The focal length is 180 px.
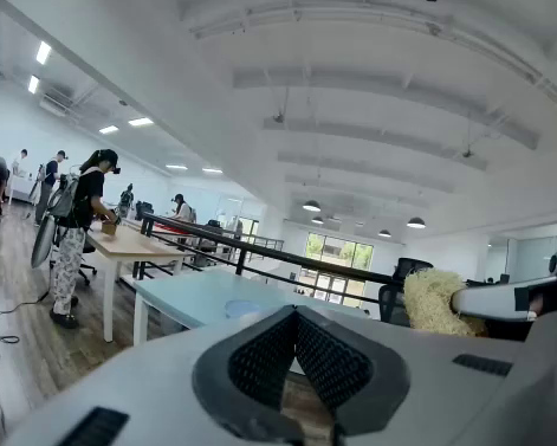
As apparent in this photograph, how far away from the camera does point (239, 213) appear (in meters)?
6.195

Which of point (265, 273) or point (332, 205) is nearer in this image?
point (265, 273)

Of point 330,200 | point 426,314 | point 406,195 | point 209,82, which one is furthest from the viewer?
point 330,200

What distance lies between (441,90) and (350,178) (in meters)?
3.736

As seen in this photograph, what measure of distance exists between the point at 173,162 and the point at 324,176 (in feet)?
17.991

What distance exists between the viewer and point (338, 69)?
2075 mm

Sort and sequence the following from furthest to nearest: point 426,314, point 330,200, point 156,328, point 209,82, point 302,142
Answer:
point 330,200 → point 302,142 → point 209,82 → point 156,328 → point 426,314

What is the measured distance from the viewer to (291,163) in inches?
216.26

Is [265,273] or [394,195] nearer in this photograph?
[265,273]

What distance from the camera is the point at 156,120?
6.130 ft

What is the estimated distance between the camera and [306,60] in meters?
2.054

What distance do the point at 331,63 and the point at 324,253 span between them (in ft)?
20.647

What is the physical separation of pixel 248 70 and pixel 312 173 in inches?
149.71

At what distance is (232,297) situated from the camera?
94.5 cm

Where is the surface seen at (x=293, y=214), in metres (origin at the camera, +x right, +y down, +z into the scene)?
(0.642, -0.351, 7.435)

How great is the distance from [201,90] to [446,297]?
3.290m

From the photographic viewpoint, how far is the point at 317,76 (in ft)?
7.515

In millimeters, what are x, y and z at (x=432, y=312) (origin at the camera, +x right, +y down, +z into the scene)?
(145, 88, 125)

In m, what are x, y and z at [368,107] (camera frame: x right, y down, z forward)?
(1.624, -2.151, 2.675)

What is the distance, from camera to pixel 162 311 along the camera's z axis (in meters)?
0.661

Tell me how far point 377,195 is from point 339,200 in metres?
1.578

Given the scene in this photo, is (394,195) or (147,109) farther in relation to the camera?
(394,195)

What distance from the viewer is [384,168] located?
4.384 m
